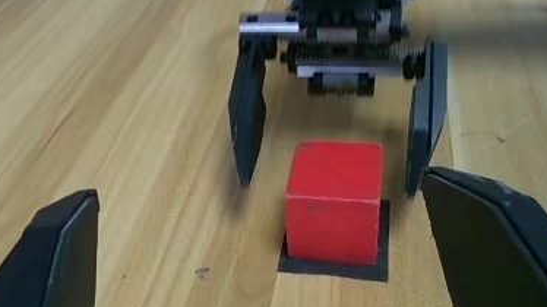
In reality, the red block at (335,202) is 3.9 cm wide.
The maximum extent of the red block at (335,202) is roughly 5.5 cm.
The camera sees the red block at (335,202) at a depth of 24.2 cm.
